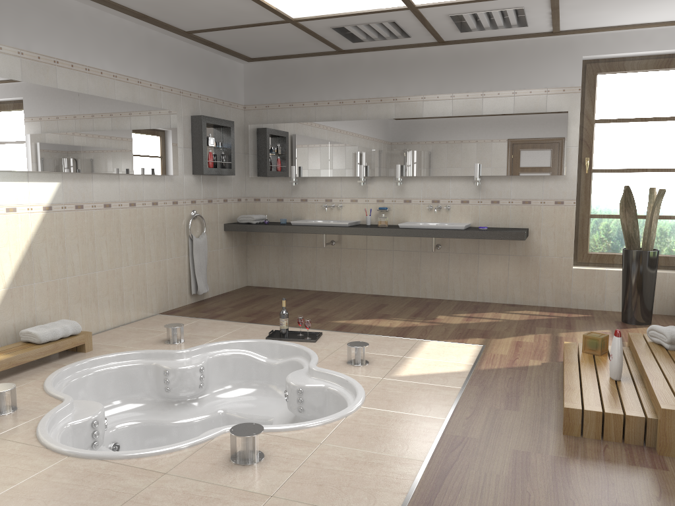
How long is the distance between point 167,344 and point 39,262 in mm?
1088

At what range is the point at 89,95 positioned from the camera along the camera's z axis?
450 cm

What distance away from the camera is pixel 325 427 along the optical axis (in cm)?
293

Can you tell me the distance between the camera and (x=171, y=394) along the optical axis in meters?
4.09

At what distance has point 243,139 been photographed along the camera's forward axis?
684 cm

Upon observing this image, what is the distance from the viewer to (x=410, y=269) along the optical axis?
6312 mm

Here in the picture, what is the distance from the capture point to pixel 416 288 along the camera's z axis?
631cm

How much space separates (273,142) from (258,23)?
1.74 metres

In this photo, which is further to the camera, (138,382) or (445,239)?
(445,239)

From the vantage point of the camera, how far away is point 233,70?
259 inches

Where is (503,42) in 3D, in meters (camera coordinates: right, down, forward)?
(1.63, -2.06, 5.73)

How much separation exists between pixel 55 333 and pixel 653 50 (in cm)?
549

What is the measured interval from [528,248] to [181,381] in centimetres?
361

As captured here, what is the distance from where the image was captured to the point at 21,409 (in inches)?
124

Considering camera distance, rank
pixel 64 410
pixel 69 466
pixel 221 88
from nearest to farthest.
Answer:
1. pixel 69 466
2. pixel 64 410
3. pixel 221 88

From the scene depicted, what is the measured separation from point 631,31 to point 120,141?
4.63 m

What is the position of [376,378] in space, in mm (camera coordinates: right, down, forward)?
(242, 787, 3665)

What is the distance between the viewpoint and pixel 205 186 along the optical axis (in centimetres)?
616

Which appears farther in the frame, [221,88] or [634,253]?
[221,88]

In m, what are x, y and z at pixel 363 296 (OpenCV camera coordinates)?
(0.29, 0.47, 6.40)

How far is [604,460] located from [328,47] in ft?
15.4

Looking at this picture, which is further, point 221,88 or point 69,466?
point 221,88

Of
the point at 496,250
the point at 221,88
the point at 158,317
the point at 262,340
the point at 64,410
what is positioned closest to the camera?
the point at 64,410
